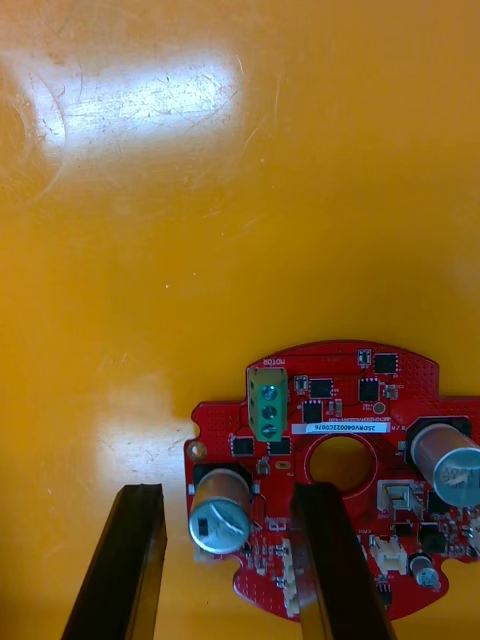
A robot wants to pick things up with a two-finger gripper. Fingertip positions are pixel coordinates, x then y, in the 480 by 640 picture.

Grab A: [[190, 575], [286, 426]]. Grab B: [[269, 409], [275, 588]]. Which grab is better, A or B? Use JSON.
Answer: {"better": "A", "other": "slips"}

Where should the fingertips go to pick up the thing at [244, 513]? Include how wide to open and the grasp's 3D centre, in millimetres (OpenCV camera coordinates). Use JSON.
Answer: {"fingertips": [[158, 484], [290, 515]], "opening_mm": 40, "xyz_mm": [-2, 56, 116]}

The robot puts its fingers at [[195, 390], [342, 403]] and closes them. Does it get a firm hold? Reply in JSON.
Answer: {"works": true}

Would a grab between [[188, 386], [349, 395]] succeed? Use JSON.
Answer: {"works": true}

